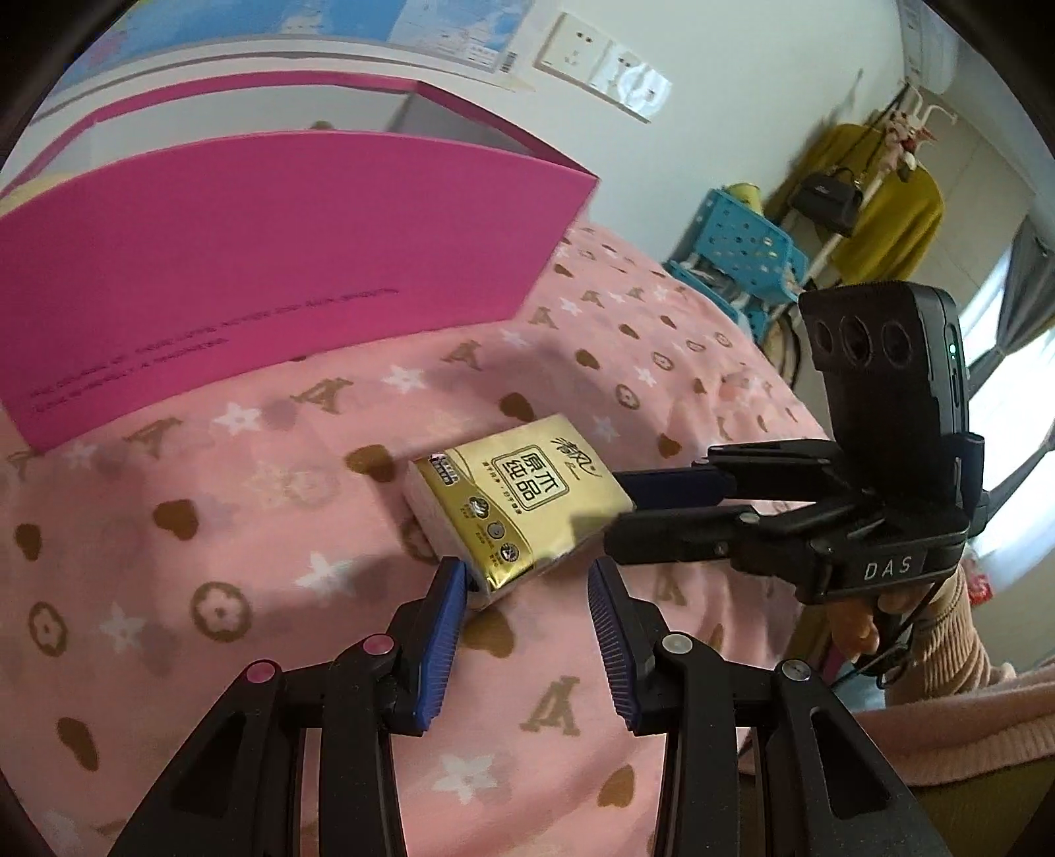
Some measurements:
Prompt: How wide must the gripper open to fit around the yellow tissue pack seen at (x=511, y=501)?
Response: about 5.0 cm

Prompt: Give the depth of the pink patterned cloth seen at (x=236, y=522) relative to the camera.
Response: about 11.1 cm

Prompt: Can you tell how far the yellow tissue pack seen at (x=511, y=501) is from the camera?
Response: about 13.3 cm

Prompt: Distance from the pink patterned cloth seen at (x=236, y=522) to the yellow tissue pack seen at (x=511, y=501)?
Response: about 9.6 cm

